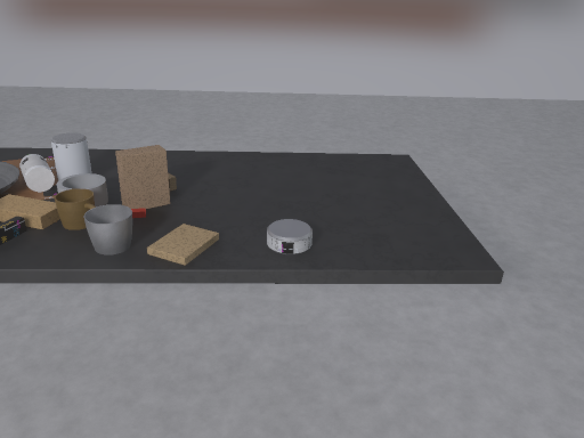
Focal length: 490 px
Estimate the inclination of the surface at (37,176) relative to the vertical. 1 deg.
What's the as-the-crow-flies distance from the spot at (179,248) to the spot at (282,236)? 18 cm.
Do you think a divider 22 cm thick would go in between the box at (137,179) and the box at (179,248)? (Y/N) N.
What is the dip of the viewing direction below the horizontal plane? 26 deg.
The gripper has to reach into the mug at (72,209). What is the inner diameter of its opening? 7 cm.
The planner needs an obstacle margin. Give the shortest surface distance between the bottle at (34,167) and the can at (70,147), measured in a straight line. 1 cm.
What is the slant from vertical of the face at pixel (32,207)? 90 deg.
